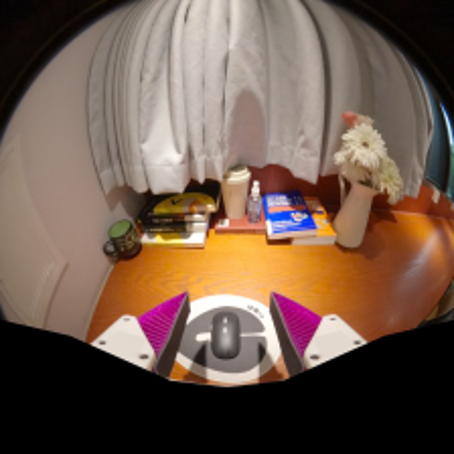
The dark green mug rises 100 mm from the table.
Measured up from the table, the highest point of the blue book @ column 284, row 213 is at 61 mm.
